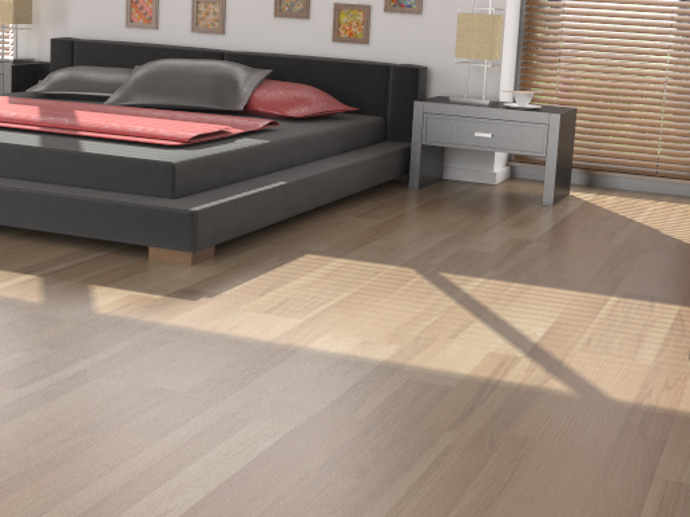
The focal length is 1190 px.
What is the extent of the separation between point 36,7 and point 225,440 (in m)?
4.93

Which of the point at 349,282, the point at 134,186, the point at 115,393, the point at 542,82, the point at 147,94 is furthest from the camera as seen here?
the point at 542,82

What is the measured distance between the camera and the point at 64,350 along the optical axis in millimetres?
2933

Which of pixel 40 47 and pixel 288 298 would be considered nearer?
pixel 288 298

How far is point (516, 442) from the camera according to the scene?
248 cm

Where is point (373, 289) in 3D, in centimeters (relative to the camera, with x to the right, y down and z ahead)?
(9, 9, 370)

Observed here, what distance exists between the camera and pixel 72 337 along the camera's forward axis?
9.98ft

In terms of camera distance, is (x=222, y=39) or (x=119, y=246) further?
(x=222, y=39)

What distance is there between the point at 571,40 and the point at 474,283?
8.28 ft

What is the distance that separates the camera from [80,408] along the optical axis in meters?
2.55

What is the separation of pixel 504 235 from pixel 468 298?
106 cm

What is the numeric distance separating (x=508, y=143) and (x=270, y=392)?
2996 millimetres

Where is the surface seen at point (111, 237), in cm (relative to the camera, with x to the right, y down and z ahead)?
(-77, -7, 394)

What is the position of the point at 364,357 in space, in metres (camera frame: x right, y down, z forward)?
(0.05, 0.25, 3.01)

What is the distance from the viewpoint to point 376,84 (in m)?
5.88

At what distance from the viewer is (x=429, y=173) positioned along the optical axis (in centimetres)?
577

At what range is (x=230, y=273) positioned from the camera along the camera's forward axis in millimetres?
3804

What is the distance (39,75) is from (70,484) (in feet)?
15.8

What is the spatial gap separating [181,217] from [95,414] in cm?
139

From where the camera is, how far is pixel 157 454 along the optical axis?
2.32 metres

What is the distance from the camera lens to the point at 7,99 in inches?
212

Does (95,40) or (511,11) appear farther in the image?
(95,40)

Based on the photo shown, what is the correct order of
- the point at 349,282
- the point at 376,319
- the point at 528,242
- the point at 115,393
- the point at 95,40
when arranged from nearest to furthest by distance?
the point at 115,393, the point at 376,319, the point at 349,282, the point at 528,242, the point at 95,40
